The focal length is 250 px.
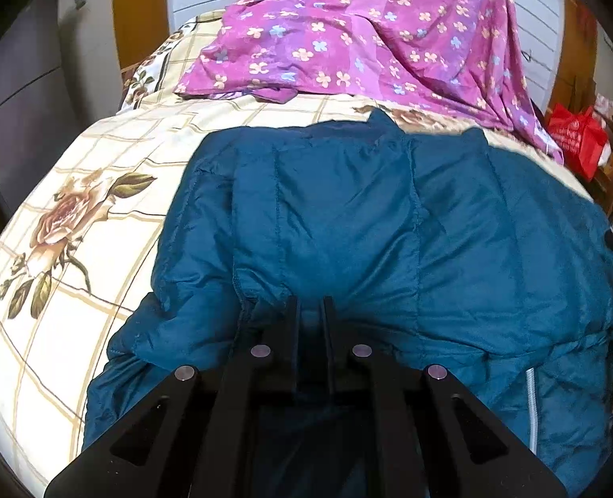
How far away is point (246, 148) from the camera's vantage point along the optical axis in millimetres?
146

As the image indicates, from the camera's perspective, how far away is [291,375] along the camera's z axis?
0.07 metres

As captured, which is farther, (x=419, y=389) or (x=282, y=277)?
(x=282, y=277)

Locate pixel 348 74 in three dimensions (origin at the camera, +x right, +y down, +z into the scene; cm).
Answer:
(10.2, -42.9, 48.8)

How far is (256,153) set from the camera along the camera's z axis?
0.14 metres

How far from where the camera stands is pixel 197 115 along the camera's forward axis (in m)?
0.36

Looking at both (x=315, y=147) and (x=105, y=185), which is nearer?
(x=315, y=147)

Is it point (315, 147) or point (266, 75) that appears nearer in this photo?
point (315, 147)

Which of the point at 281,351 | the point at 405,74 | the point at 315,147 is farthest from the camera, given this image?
the point at 405,74

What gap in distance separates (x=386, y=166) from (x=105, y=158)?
435 mm

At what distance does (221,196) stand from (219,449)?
0.12 metres

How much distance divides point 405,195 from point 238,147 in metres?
0.11

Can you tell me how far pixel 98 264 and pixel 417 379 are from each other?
0.814 feet

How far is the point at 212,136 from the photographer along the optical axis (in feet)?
0.60

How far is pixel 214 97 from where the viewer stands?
1.470 feet

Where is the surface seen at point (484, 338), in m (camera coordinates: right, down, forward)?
(0.089, 0.045, 0.093)

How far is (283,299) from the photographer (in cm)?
11.6

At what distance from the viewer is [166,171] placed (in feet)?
0.83

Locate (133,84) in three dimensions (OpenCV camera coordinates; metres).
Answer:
(-0.549, -0.519, 0.500)

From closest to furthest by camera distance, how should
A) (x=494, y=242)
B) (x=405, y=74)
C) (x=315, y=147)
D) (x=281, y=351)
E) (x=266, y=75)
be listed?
1. (x=281, y=351)
2. (x=494, y=242)
3. (x=315, y=147)
4. (x=266, y=75)
5. (x=405, y=74)

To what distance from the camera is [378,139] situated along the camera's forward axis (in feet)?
0.48

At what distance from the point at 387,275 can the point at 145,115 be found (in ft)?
1.93

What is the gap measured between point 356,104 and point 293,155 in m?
0.37
